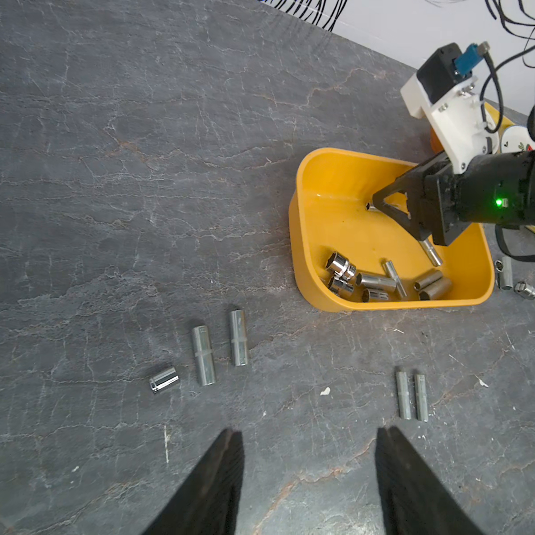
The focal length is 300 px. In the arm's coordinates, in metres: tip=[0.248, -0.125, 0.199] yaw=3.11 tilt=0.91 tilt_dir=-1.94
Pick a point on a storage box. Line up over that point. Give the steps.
Storage box: at (351, 166)
Spot straight below the gripper: (222, 411)
Offset right in the picture ≈ 0.112 m
Offset up in the picture ≈ 0.241 m
Picture right, in the arm's axes = (cos(yaw), sin(yaw)) = (cos(3.11), sin(3.11)) = (-1.000, 0.032)
Picture up, in the arm's axes = (-sin(yaw), cos(yaw)) = (-0.032, -1.000)
Move = offset right · picture right + offset up · picture up = 0.112 · (-1.000, 0.032) + 0.241 · (-0.032, -1.000) = (-0.120, -0.237) m
Target = tip + move = (0.248, -0.125) + (-0.120, -0.237) = (0.128, -0.362) m
Distance to move = √((-0.120)² + (-0.237)²) = 0.266 m
Lined up already (within 0.02 m)? 0.266 ≥ 0.02, so no
